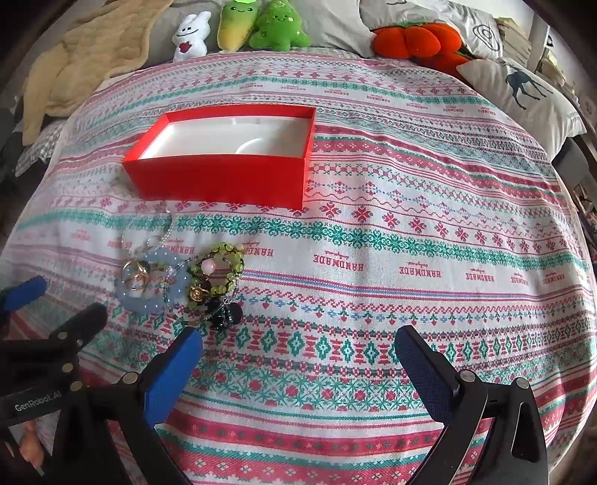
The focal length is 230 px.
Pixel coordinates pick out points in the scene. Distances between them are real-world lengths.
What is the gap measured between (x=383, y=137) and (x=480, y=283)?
0.677 feet

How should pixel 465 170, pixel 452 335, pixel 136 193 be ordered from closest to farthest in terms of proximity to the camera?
pixel 452 335 < pixel 136 193 < pixel 465 170

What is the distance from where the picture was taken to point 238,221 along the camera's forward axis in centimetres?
19.4

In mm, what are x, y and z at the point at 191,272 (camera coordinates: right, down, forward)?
(-88, 8, 173)

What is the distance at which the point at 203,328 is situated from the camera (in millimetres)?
153

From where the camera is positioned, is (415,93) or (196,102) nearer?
(196,102)

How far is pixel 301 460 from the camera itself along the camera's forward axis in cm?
10.7

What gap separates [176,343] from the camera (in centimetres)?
8.6

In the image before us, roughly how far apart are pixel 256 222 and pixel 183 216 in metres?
0.074

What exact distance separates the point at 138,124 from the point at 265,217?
0.297 meters

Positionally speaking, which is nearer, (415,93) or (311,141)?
(311,141)

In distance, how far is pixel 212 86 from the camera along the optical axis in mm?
311

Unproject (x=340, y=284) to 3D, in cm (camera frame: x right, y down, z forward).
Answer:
(3.1, 1.6, 17.3)

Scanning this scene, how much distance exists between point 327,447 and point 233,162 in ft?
0.694

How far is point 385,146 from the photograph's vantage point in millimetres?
237

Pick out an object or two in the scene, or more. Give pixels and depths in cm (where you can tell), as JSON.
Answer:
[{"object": "pale blue bead bracelet", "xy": [149, 304]}, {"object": "deer pillow", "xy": [522, 89]}, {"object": "open red box", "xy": [223, 183], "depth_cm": 18.2}, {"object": "green bead bracelet", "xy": [220, 267]}, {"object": "orange cushion", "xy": [414, 38]}, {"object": "patterned cloth", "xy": [410, 231], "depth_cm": 19.5}]

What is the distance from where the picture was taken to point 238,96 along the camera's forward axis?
0.292m

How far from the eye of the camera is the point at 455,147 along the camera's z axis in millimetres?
266
